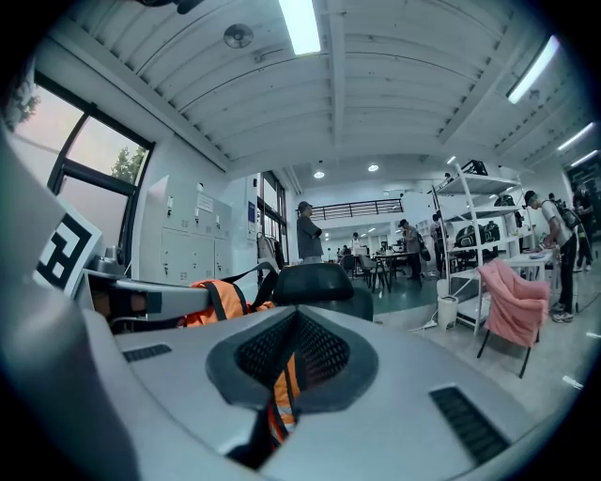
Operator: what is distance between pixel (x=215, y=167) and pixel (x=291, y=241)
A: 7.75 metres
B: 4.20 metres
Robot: B
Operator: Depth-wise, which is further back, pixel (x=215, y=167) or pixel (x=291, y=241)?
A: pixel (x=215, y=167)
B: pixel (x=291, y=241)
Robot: B
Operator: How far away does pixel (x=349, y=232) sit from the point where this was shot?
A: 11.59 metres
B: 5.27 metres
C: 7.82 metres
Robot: B
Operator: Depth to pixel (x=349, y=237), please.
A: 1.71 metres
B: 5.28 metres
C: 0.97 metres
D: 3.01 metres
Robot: B
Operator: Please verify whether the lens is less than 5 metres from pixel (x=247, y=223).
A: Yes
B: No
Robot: A
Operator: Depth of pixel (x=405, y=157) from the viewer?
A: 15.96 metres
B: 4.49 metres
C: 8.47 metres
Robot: B
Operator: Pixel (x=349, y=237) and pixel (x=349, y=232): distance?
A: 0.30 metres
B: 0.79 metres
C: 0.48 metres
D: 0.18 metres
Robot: D
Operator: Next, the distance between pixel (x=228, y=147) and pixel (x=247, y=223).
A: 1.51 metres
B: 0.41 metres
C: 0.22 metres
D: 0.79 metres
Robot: A
